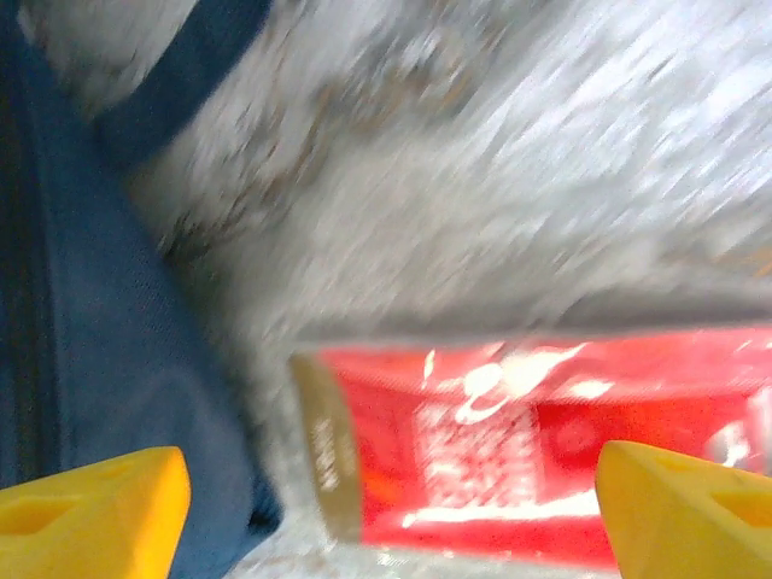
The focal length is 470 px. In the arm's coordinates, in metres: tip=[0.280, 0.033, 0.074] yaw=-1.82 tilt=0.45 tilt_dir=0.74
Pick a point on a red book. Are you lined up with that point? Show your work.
Red book: pixel (519, 446)
Spot straight below the gripper: (457, 374)
Error right in the image ≈ 0.019 m
Error up in the image ≈ -0.021 m
Image right, in the arm's axes = (cos(yaw), sin(yaw)) = (cos(-1.82), sin(-1.82)) = (-0.247, -0.969)
Image up, in the arm's axes = (-sin(yaw), cos(yaw)) = (0.969, -0.247)
Move = error right · image right + error up · image up = 0.019 · (-0.247, -0.969) + (-0.021) · (0.969, -0.247) = (-0.025, -0.013) m
Goal = tip + move = (0.280, 0.033) + (-0.025, -0.013) = (0.255, 0.020) m
Length of the move = √((-0.025)² + (-0.013)²) = 0.028 m
Lined up (within 0.02 m)? 0.028 ≥ 0.02, so no
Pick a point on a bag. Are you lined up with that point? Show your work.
Bag: pixel (85, 314)
Spot straight below the gripper: (457, 374)
Error right in the image ≈ -0.095 m
Error up in the image ≈ 0.022 m
Image right, in the arm's axes = (cos(yaw), sin(yaw)) = (cos(-1.82), sin(-1.82)) = (-0.247, -0.969)
Image up, in the arm's axes = (-sin(yaw), cos(yaw)) = (0.969, -0.247)
Move = error right · image right + error up · image up = -0.095 · (-0.247, -0.969) + 0.022 · (0.969, -0.247) = (0.045, 0.087) m
Goal = tip + move = (0.280, 0.033) + (0.045, 0.087) = (0.325, 0.120) m
Length of the move = √(0.045² + 0.087²) = 0.098 m
Lined up (within 0.02 m)? 0.098 ≥ 0.02, so no
